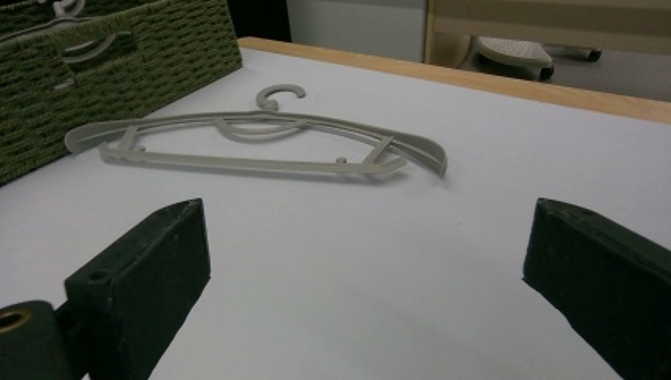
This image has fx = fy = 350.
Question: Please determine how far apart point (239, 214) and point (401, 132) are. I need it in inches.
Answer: 6.7 inches

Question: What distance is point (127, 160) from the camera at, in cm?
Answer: 37.8 centimeters

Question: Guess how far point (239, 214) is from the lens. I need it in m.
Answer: 0.296 meters

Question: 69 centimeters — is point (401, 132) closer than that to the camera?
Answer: yes

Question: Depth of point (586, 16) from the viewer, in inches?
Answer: 44.8 inches

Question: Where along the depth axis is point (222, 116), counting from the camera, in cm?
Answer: 41.7 centimeters

